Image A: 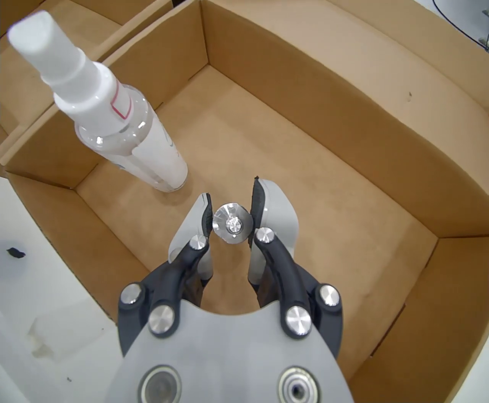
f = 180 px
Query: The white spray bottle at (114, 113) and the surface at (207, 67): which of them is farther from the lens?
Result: the surface at (207, 67)
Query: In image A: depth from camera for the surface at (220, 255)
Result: ~16.1 centimetres
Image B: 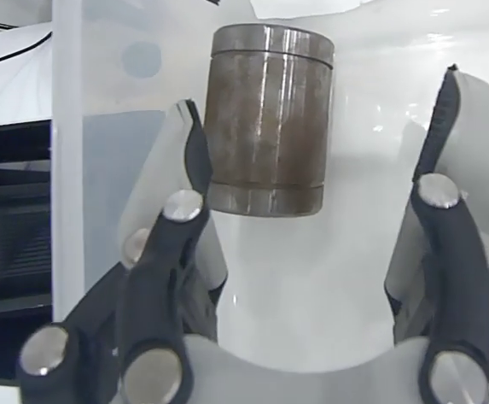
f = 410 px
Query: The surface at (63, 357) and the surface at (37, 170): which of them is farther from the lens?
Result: the surface at (37, 170)
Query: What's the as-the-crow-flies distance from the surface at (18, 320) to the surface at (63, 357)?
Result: ~69.2 centimetres
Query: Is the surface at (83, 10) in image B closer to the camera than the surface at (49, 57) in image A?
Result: no
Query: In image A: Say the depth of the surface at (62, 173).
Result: ~15.9 centimetres
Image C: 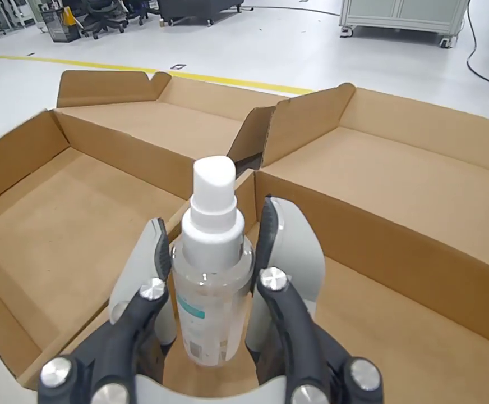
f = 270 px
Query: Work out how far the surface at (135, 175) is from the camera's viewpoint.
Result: ~34.0 centimetres
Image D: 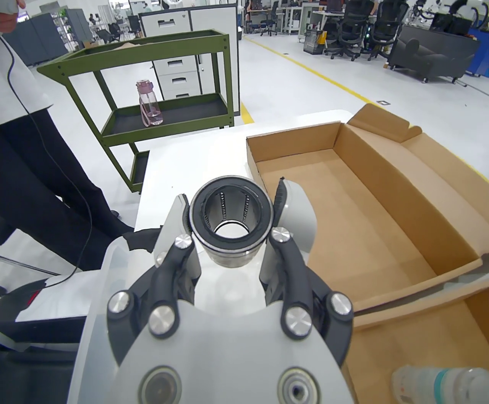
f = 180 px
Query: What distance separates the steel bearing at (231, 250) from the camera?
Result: ~9.7 centimetres
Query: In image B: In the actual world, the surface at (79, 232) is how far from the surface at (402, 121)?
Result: ~12.9 centimetres
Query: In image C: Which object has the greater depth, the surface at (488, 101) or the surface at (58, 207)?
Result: the surface at (488, 101)
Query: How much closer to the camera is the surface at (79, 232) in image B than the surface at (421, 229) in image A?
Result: 4.3 centimetres
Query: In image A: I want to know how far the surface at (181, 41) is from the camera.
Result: ~16.4 centimetres
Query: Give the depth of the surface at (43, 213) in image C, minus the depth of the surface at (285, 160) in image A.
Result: 13.3 centimetres
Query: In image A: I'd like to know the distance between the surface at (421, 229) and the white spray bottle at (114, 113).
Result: ~25.5 centimetres
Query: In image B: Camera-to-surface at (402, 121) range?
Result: ~17.1 centimetres
